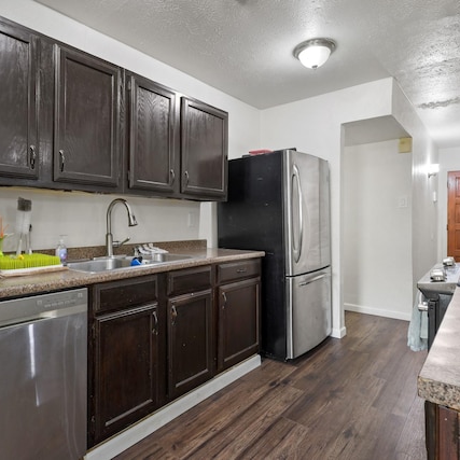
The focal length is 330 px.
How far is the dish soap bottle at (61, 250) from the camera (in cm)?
198.6
